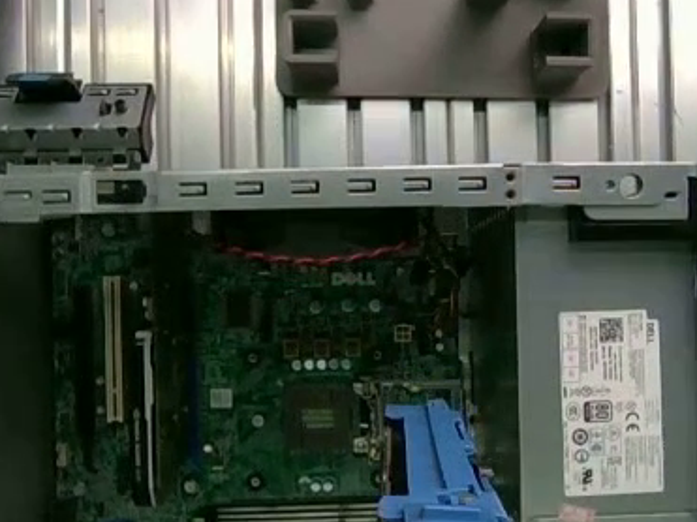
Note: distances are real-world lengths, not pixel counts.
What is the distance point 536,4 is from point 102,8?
0.883 feet

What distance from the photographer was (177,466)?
41.2 cm

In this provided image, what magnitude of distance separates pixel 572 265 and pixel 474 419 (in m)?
0.149

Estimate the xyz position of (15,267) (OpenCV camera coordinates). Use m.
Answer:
(-0.173, 0.004, 0.399)

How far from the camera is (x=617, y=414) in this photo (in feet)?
0.996

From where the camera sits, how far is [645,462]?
0.992 feet

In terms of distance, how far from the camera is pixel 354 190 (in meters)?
0.294

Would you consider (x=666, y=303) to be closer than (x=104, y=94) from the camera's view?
Yes

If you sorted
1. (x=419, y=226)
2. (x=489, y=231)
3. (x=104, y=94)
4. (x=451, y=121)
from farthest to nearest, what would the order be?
(x=451, y=121), (x=419, y=226), (x=489, y=231), (x=104, y=94)

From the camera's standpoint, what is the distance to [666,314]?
30.4 cm

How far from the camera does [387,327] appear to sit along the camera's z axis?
44.8 cm

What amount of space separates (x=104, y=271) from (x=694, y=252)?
1.073 feet

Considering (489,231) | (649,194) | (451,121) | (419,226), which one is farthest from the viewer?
(451,121)

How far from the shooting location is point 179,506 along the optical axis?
1.475 feet

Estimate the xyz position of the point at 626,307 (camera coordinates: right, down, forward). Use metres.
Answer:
(0.117, 0.019, 0.305)

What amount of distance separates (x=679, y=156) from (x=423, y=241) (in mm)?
177

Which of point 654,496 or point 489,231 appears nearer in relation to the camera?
point 654,496

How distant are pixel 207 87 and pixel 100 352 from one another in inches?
6.82

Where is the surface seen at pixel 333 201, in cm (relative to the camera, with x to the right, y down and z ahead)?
(-0.6, -2.3, 29.4)

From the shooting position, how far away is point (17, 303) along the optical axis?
0.401m

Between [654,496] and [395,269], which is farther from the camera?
[395,269]

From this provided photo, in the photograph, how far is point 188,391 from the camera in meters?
0.434

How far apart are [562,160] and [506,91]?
5.6 cm
